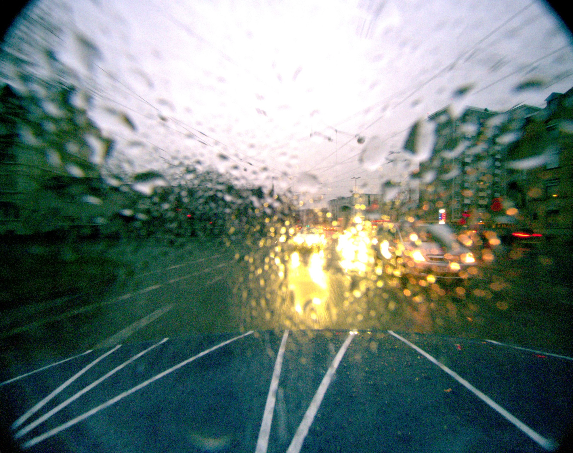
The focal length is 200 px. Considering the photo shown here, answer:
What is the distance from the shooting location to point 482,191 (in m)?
68.9

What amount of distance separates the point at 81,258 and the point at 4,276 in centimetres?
389

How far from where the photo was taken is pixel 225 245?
16.0 m

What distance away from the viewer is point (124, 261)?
9574 millimetres

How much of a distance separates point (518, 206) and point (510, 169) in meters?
67.0

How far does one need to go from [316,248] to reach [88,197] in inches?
1257

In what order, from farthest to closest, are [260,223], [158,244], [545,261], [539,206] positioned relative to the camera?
[260,223] > [539,206] > [158,244] > [545,261]

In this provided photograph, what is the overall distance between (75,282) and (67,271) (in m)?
1.82

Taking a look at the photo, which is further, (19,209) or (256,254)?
(19,209)

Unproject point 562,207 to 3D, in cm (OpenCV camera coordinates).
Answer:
(3142, -246, 2298)

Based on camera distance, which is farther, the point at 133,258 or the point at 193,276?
the point at 133,258

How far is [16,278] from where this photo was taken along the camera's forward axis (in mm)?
5709

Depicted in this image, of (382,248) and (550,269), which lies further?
(550,269)

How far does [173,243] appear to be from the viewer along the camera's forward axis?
17416 mm

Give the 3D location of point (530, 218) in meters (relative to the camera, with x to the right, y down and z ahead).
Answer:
(25.87, -1.12, 21.39)

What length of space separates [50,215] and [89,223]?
424 cm

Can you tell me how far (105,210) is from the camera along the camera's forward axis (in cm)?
2723

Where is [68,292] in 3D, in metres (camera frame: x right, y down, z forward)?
(-5.33, 1.56, 4.89)

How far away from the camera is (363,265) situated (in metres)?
8.28

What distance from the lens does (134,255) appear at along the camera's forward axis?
11.1 m

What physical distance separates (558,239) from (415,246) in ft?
107

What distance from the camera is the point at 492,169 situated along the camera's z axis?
71.2 meters

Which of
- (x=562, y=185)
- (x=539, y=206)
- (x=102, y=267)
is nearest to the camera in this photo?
(x=102, y=267)
